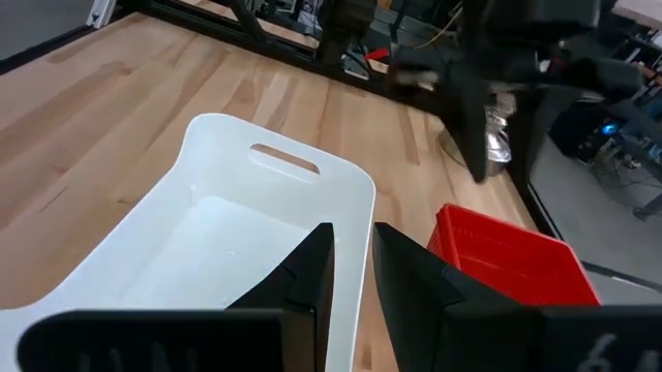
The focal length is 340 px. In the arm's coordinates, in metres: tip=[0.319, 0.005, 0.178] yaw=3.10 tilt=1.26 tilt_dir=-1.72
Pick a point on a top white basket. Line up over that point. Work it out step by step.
Top white basket: at (239, 238)
Going straight down, the gripper lands: below the image
Offset right in the image ~ -0.041 m
Offset up in the image ~ 0.119 m
Image right, in the arm's axes = (cos(yaw), sin(yaw)) = (cos(3.10), sin(3.10)) = (-0.999, 0.042)
Image up, in the arm's axes = (-sin(yaw), cos(yaw)) = (-0.042, -0.999)
Move = offset right * image right + offset up * image up = -0.041 * (-0.999, 0.042) + 0.119 * (-0.042, -0.999) = (0.036, -0.121) m
New position = tip + move = (0.319, 0.005) + (0.036, -0.121) = (0.355, -0.116) m
Distance to move = sqrt(0.036**2 + (-0.121)**2) = 0.126 m
Lined up to begin with (within 0.02 m)? 0.126 >= 0.02, so no
